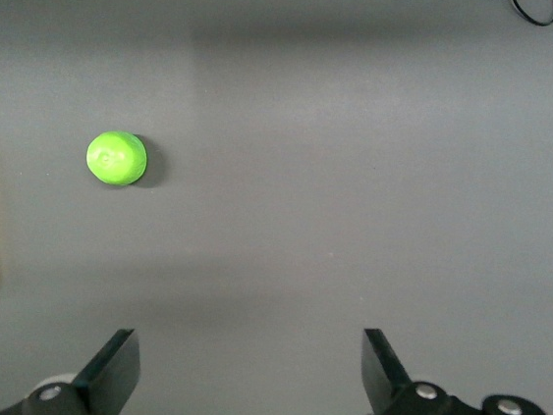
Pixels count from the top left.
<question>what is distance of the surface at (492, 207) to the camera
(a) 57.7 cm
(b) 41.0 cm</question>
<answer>a</answer>
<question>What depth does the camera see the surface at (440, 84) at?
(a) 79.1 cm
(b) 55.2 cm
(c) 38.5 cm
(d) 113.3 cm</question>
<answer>b</answer>
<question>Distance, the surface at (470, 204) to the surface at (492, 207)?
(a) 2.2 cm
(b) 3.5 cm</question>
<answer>b</answer>
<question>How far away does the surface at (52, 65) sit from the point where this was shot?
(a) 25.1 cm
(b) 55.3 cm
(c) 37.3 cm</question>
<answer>b</answer>
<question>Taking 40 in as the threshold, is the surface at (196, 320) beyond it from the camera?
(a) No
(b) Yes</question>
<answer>a</answer>
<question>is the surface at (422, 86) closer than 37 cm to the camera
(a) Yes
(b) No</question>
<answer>b</answer>
